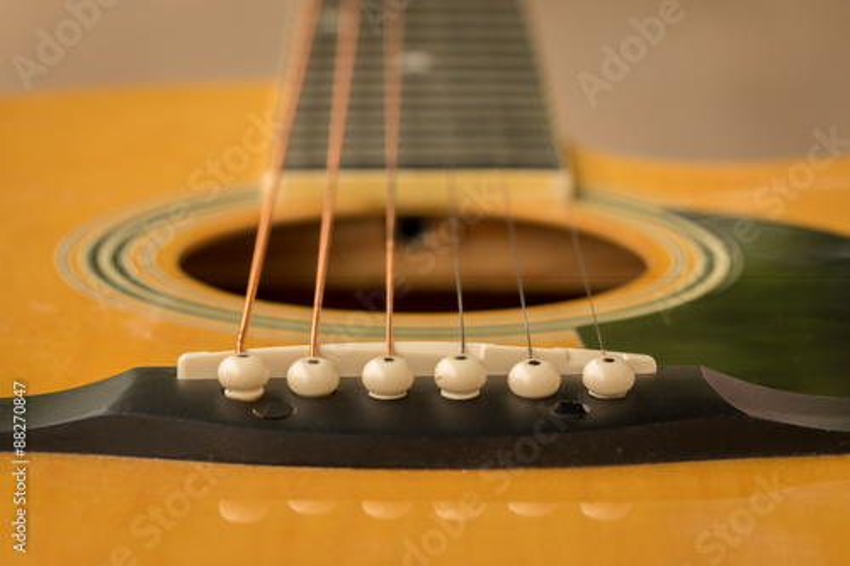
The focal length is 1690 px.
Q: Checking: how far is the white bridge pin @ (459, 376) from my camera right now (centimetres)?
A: Around 25.3 centimetres.
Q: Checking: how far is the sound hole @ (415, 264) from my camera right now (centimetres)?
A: Around 37.5 centimetres.
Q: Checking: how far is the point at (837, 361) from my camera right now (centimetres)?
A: Around 27.7 centimetres.
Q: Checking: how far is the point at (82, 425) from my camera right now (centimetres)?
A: Around 25.0 centimetres.
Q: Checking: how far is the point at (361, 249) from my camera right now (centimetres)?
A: Around 37.5 centimetres.
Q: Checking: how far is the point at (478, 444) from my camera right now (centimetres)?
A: Around 24.8 centimetres.
